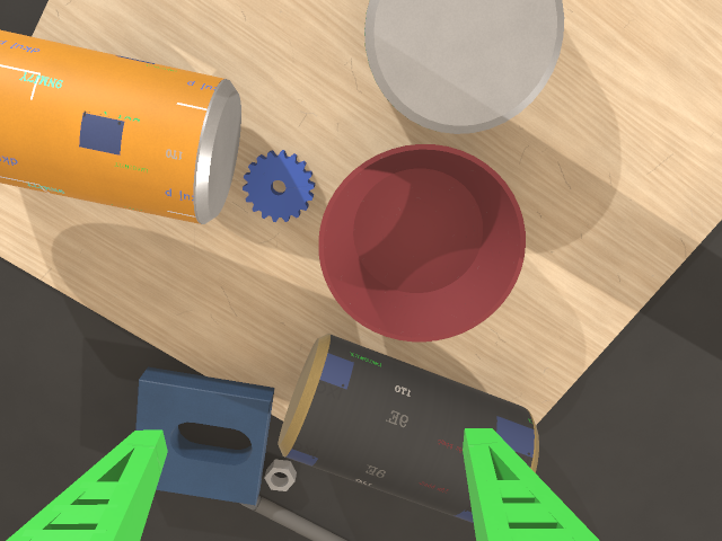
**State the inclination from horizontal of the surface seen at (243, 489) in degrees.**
0 deg.

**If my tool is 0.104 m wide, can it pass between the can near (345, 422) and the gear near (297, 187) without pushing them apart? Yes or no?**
No.

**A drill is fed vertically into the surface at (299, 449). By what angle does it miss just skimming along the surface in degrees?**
68 deg.

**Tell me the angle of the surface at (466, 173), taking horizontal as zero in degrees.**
63 deg.

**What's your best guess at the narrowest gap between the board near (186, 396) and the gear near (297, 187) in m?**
0.100 m.

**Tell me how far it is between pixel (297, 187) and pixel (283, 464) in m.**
0.170 m.

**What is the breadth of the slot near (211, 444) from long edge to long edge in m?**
0.025 m.

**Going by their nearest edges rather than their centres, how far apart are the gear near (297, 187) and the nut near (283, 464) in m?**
0.151 m.

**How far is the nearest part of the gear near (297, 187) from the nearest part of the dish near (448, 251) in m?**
0.019 m.

